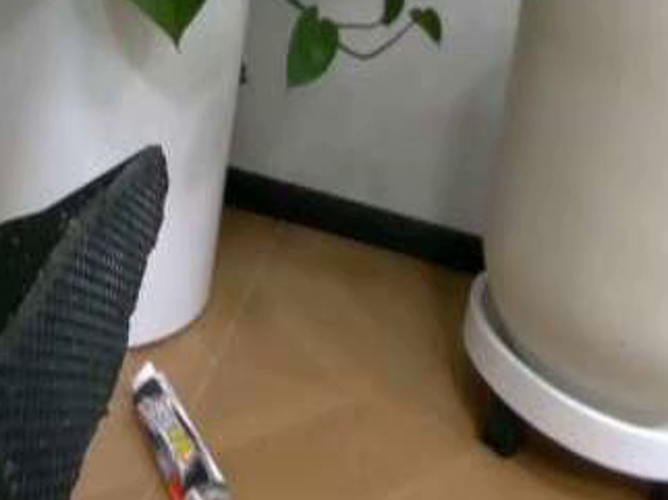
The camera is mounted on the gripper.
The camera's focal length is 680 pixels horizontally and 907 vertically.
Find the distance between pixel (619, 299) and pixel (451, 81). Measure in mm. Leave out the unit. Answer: 576
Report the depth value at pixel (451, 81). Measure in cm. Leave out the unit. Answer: 126.3
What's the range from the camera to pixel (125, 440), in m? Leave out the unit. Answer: 0.814
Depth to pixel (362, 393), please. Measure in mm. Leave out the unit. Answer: 964
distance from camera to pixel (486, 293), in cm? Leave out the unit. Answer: 101.2
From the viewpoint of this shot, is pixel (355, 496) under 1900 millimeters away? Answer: yep
